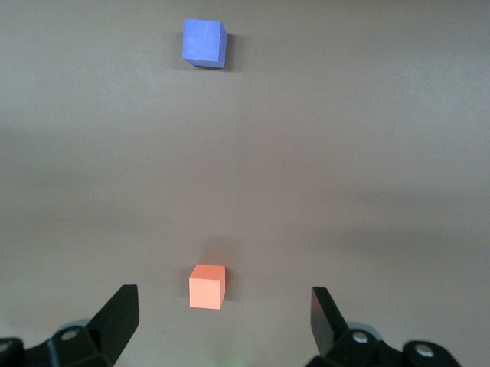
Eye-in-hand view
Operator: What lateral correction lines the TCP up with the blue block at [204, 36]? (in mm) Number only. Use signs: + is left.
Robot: +53
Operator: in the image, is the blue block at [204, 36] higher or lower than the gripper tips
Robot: higher
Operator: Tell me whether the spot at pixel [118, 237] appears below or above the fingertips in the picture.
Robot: above
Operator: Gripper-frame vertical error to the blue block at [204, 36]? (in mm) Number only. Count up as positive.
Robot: +260
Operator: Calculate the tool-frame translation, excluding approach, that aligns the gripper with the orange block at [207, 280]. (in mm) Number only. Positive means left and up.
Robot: +62, -171
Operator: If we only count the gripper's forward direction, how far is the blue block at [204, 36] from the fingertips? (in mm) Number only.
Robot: 341
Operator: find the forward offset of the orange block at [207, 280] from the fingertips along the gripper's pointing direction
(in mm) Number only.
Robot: 387
